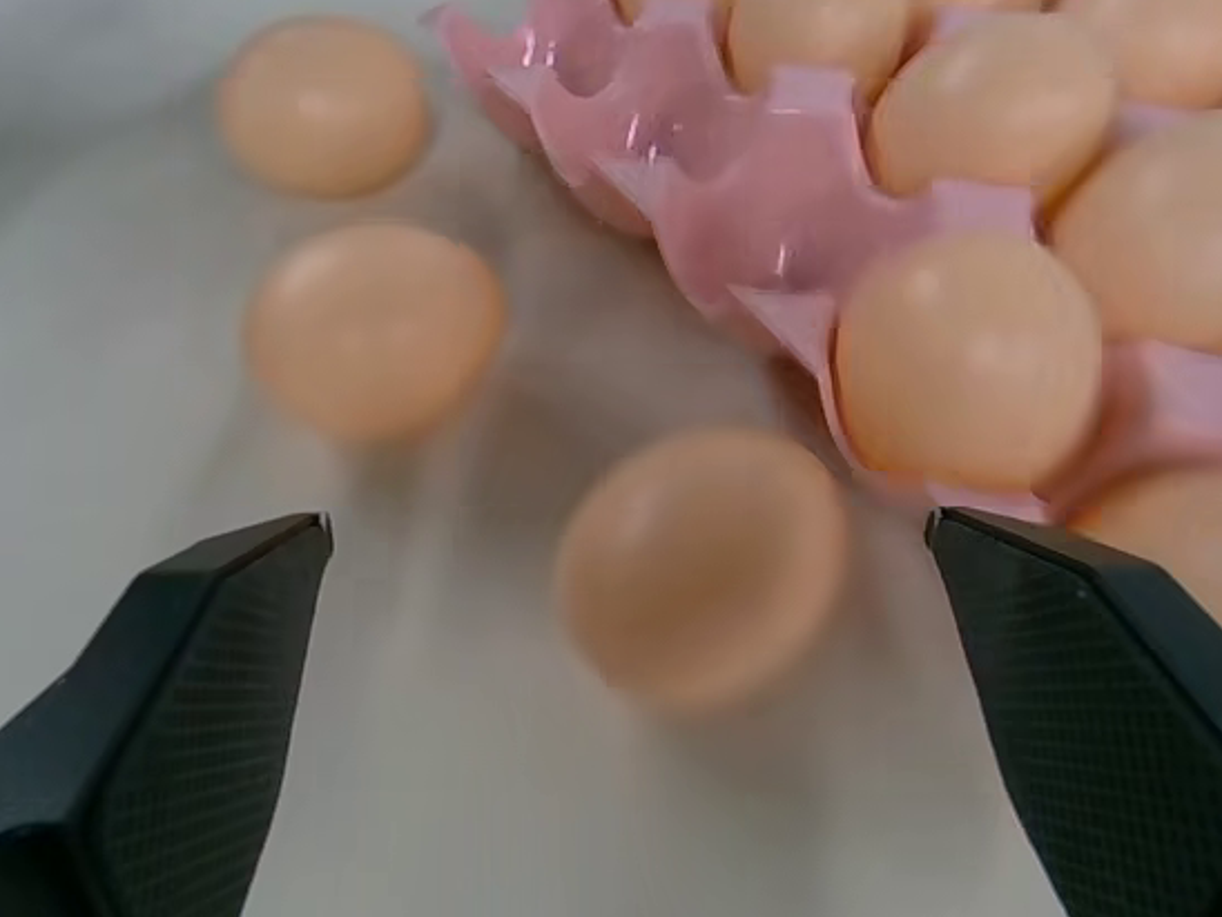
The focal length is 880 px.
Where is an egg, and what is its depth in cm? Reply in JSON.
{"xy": [971, 338], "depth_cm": 13.1}
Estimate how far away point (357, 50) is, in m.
0.19
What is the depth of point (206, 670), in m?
0.07
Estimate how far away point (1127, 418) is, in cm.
13.7
